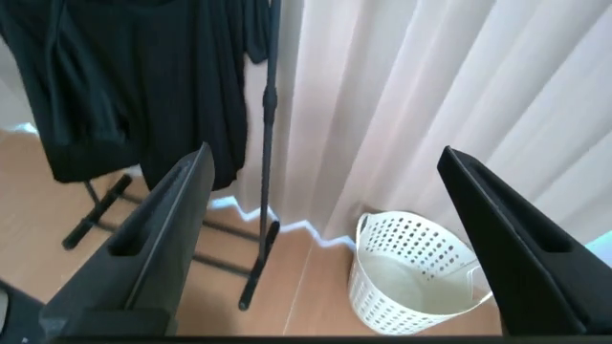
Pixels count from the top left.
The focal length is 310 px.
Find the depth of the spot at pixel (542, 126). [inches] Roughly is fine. 28 inches
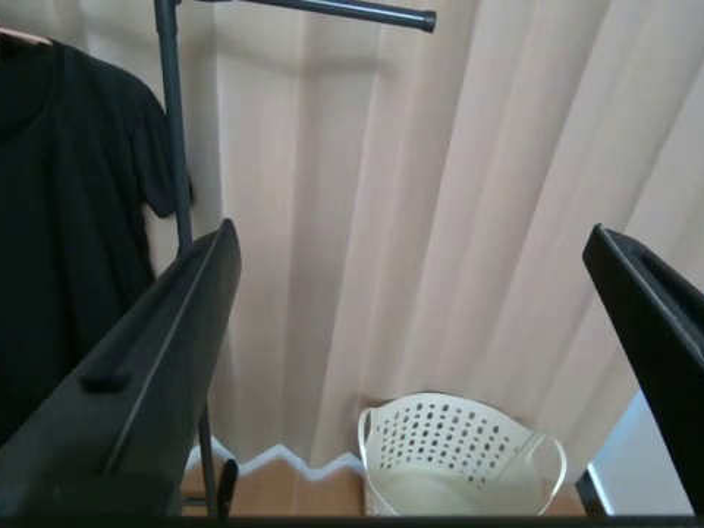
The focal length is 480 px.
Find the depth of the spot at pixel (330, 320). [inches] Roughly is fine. 40 inches
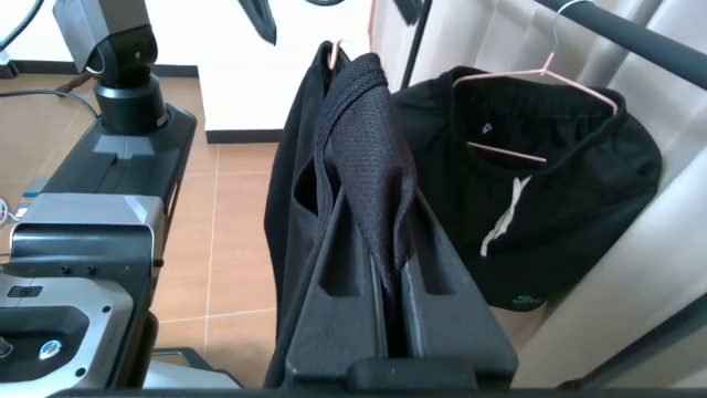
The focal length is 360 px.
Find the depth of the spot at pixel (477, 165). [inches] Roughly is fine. 20 inches
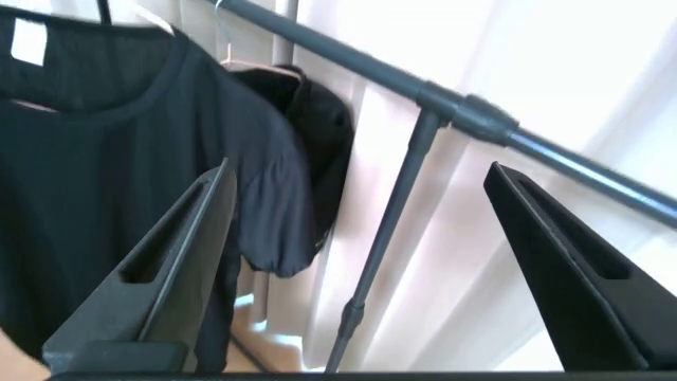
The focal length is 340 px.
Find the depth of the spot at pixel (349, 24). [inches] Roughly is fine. 23 inches
